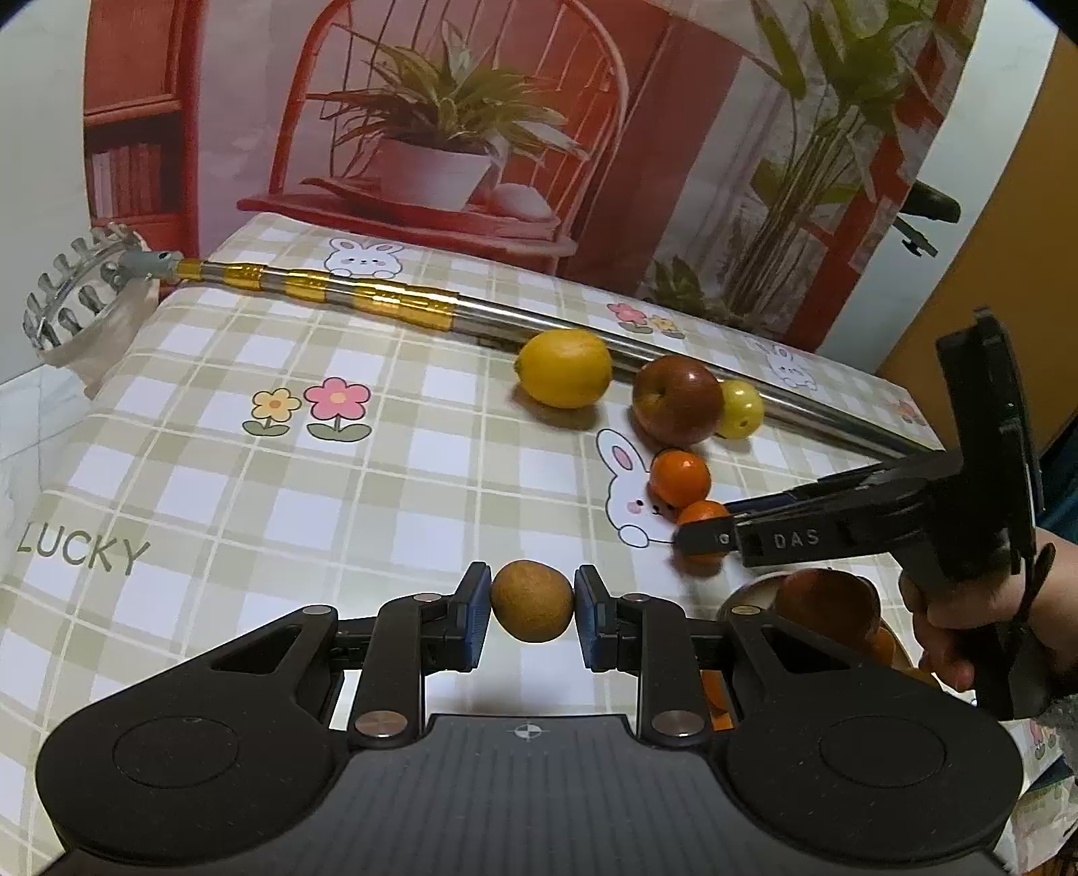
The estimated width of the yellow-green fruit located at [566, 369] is 6.3 centimetres.
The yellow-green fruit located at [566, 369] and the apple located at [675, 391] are 7.4 centimetres apart.
